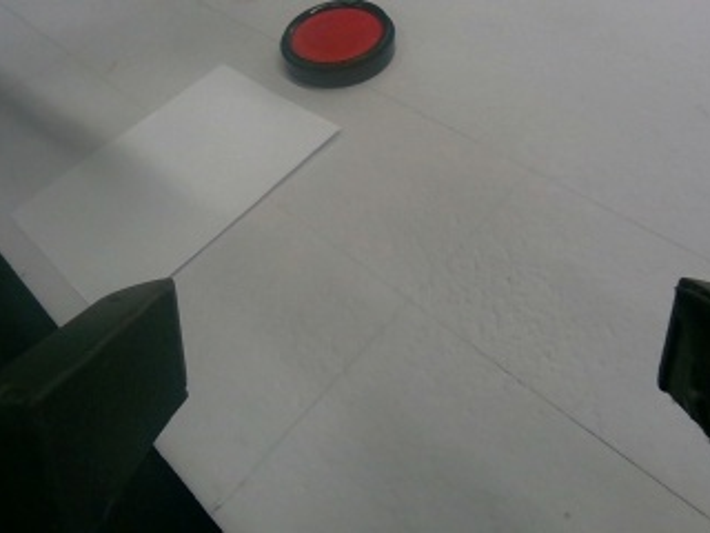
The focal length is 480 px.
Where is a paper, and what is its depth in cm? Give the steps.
Location: (129, 214)
Edge pixels: (60, 267), (283, 100)
Size in the image = √((283 - 60)² + (267 - 100)²) = 279 px
Real size ≈ 14.6 cm
Depth = focal length × real size / size in the image = 480 × 14.6 / 279 = 25.1 cm
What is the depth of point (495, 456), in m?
0.168
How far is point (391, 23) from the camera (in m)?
0.286
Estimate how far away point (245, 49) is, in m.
0.309
